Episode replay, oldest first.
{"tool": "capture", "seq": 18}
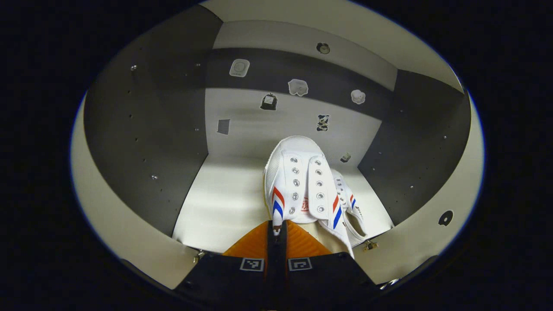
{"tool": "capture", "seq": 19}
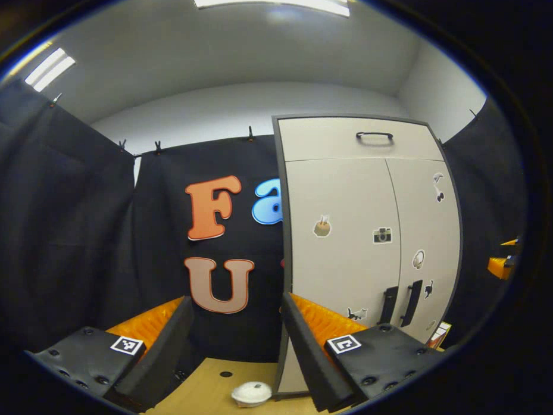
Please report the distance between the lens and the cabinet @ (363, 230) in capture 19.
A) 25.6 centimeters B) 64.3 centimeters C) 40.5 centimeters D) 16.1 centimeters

C

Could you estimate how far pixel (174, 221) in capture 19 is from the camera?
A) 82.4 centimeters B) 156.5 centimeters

A

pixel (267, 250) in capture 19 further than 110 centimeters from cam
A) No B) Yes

A

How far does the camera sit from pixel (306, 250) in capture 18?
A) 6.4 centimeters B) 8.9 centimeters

A

